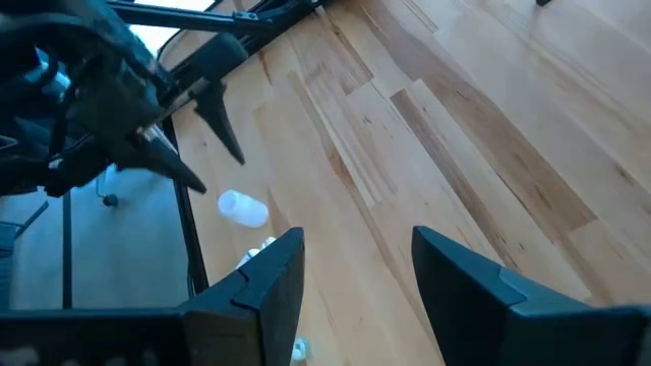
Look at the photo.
how much behind the spot at (135, 69) is the spot at (28, 244)
No need to be exact.
=> Around 176 cm, I think.
how much behind the spot at (18, 37) is the spot at (185, 197)
No need to be exact.
=> Around 28 cm, I think.
how much behind the spot at (90, 27) is the spot at (605, 57)
No need to be exact.
=> Around 11 cm, I think.
Quick sanity check: the spot at (382, 73) more than 100 cm out from the camera? Yes or no?
=> No
